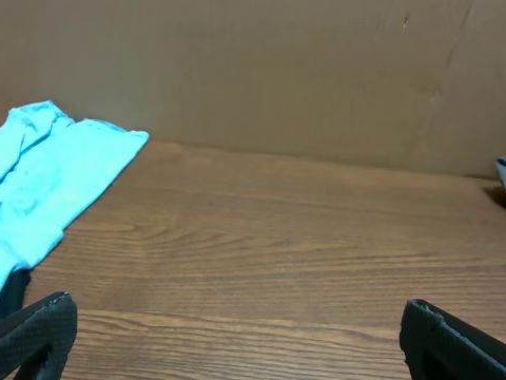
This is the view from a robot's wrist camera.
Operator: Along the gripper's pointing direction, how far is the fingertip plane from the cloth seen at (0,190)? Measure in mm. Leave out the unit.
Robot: 273
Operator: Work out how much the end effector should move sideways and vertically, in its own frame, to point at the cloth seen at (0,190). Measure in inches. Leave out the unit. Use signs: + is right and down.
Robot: (-10.7, 3.8)
